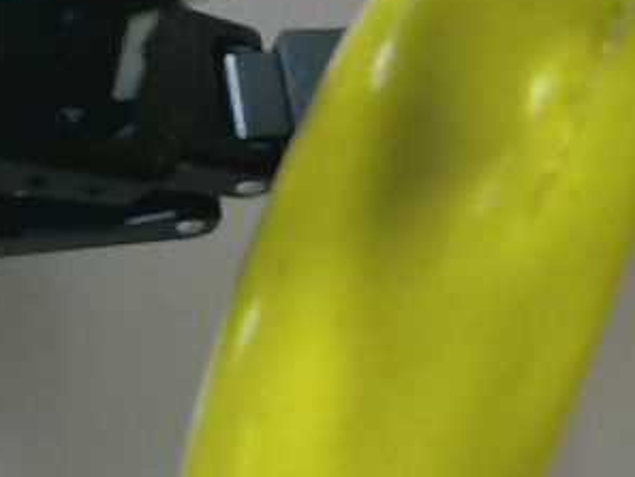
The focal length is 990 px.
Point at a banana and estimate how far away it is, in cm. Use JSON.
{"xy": [437, 255], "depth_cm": 11.5}
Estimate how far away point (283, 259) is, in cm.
12.4
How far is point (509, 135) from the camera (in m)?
0.115
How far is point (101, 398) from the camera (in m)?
0.455
